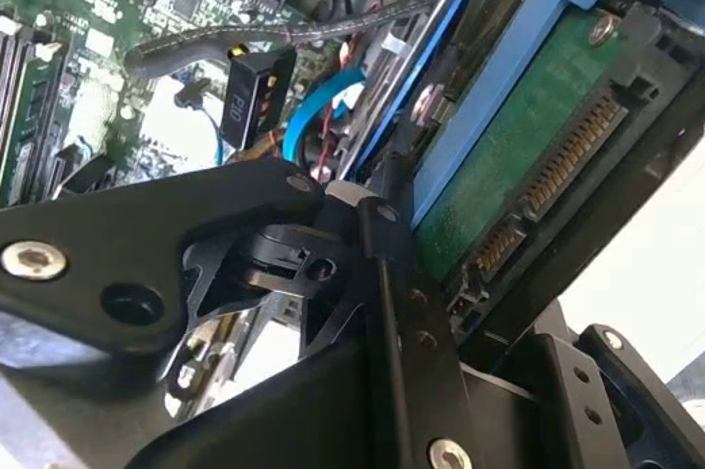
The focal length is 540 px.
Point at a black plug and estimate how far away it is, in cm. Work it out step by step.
Position in the image: (260, 84)
Opposite edges: (250, 147), (264, 52)
Span in the image = sqrt((264 - 250)^2 + (147 - 52)^2) = 96 px
Actual span ≈ 2.3 cm
Depth = focal length * actual span / span in the image = 540 * 2.3 / 96 = 12.9 cm
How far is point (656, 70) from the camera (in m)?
0.09
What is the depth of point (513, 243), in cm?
10.3
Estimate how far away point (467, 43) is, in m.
0.16
